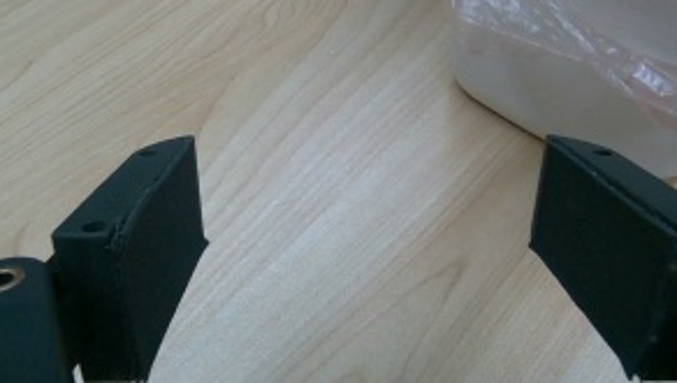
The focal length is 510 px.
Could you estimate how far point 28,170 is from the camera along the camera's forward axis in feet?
0.69

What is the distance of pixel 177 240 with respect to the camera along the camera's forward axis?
9.4cm

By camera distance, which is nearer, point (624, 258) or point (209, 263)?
point (624, 258)

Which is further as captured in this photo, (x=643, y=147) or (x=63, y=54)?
(x=63, y=54)

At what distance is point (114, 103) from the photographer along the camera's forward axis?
0.23 m

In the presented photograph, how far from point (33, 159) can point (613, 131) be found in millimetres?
228

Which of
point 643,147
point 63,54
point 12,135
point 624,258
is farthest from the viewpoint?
point 63,54

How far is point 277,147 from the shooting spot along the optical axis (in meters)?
0.21

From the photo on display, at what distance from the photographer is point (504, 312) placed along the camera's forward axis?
161 millimetres

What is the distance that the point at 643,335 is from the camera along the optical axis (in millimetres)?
79

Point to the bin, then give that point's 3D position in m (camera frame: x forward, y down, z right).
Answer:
[578,103], at (0.169, -0.030, 0.081)

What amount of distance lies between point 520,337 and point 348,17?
172mm

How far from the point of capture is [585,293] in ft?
0.31

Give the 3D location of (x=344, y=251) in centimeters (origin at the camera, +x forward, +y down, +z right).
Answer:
(17.7, 2.1, 0.2)

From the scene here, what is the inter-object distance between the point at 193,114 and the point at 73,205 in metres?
0.06

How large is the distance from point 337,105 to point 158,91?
0.279 ft

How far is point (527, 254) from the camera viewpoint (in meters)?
0.17

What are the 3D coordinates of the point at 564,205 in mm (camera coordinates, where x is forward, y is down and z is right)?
(98, 3, 44)
